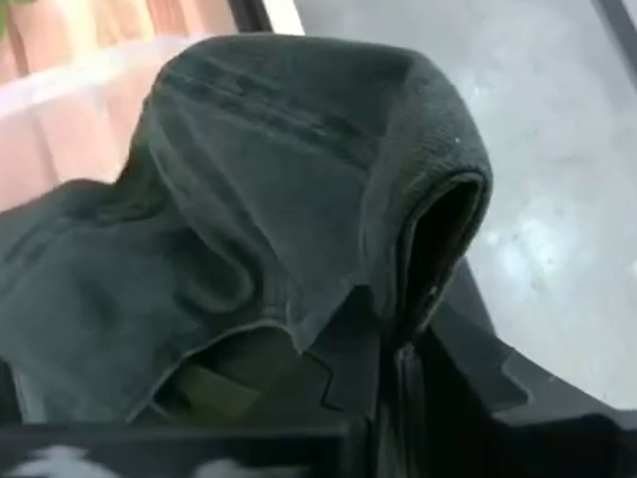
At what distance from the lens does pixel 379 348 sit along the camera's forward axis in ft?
0.250

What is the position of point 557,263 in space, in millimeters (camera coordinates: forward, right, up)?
(1185, 571, -58)

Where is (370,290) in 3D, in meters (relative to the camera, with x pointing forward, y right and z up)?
(0.100, 0.010, -0.010)

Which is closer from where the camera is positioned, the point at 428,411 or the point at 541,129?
the point at 428,411

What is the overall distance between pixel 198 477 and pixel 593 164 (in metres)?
1.408

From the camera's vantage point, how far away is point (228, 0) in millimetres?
357

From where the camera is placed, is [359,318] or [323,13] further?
[323,13]

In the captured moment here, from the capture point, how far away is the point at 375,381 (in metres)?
0.066

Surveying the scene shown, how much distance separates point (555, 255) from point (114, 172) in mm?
1110

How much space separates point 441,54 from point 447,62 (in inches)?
1.01

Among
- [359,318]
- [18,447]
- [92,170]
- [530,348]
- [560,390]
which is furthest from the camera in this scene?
[530,348]

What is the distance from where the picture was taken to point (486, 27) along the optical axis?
127.5 centimetres

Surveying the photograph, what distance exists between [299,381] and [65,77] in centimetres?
33.5

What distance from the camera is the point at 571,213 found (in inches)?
47.64

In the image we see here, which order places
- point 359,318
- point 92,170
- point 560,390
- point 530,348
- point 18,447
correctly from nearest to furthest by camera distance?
point 18,447 → point 560,390 → point 359,318 → point 92,170 → point 530,348

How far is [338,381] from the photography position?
65 mm

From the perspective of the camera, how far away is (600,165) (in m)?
1.239

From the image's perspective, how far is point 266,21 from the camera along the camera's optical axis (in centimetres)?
34.5

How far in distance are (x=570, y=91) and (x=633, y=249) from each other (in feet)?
1.405

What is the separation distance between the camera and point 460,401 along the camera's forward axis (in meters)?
0.070

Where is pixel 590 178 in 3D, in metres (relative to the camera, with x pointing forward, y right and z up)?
(1.231, 0.682, 0.151)

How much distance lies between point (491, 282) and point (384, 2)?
0.739 meters

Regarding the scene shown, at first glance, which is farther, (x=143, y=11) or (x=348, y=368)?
(x=143, y=11)
